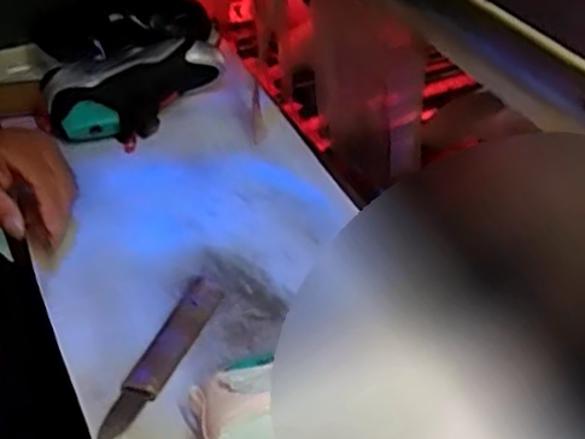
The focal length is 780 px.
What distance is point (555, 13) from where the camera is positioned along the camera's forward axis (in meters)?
0.437

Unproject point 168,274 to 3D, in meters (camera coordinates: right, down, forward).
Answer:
(-0.106, 0.047, 0.665)

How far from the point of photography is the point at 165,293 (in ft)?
2.116

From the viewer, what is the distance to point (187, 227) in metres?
0.725

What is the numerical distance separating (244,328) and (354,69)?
33.4cm

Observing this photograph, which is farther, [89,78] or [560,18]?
[89,78]

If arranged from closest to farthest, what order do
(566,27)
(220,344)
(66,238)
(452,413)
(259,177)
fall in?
(566,27), (452,413), (220,344), (66,238), (259,177)

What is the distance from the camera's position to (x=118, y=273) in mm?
670

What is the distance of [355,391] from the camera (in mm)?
500

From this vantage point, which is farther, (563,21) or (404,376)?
(404,376)

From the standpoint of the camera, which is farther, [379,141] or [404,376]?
[379,141]

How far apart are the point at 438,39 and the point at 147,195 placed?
324 millimetres

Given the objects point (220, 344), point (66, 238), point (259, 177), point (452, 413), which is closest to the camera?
point (452, 413)

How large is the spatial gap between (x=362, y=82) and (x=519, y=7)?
363mm

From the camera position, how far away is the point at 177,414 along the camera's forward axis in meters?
0.550

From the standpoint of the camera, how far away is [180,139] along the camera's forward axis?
84.2 centimetres

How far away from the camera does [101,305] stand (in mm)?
644

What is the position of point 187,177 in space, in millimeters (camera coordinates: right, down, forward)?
(-107, -42, 791)

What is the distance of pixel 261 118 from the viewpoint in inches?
32.86

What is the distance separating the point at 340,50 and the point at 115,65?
0.792 ft

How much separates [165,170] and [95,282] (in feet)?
0.573

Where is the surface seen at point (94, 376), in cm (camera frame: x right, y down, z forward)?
(-14.8, 11.8, 58.9)

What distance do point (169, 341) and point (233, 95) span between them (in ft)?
1.166
